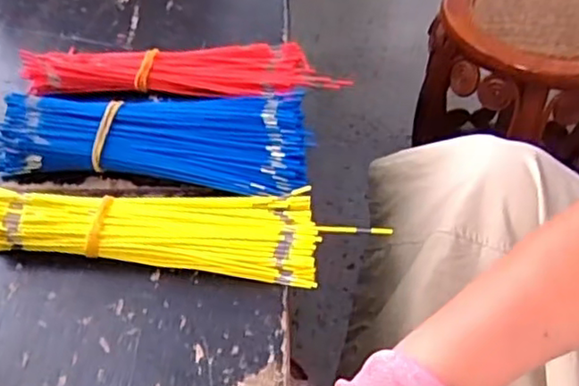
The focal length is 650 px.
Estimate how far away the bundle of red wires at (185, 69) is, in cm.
58.5
